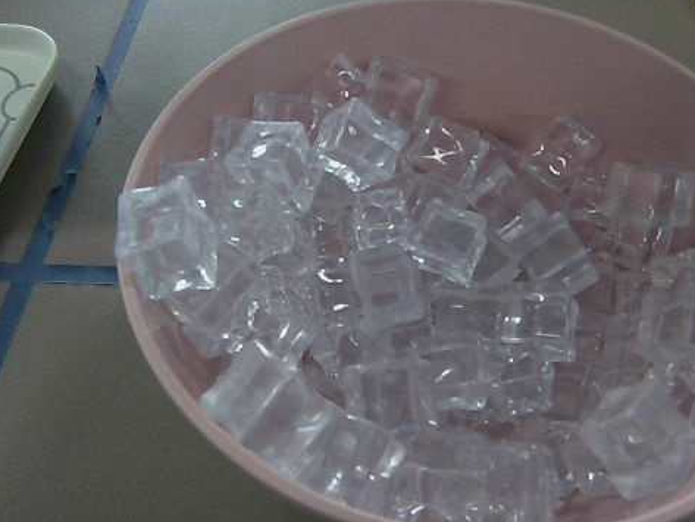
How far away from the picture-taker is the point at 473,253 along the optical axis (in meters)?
0.23

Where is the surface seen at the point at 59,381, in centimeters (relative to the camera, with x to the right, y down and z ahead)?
(-11.2, 4.7, 27.0)

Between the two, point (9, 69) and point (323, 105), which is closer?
point (323, 105)

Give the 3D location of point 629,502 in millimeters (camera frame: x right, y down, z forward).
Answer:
(76, 65, 183)

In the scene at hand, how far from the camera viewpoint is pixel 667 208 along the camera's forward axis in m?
0.24

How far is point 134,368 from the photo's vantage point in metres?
0.27

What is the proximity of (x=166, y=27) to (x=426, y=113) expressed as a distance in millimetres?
214

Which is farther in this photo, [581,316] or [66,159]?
[66,159]

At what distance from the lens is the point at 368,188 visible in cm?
24.4

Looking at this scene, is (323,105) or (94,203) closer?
(323,105)

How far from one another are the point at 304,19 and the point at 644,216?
14.3cm

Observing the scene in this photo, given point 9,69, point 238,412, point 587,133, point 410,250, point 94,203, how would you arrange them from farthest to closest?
1. point 9,69
2. point 94,203
3. point 587,133
4. point 410,250
5. point 238,412

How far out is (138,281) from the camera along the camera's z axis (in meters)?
0.18

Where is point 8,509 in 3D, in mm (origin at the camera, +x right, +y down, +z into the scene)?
(-117, 86, 242)

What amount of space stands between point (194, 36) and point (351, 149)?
0.21 m

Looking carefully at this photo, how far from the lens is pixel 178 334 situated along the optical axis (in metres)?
0.19

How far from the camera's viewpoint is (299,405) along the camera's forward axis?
0.18 m

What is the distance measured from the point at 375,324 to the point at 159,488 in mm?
99

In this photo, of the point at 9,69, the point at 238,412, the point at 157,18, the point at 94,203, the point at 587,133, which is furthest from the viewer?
the point at 157,18

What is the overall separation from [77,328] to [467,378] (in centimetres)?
16.3

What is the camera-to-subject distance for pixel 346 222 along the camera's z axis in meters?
0.24

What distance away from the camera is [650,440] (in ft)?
0.61

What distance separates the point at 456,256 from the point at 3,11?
341 millimetres
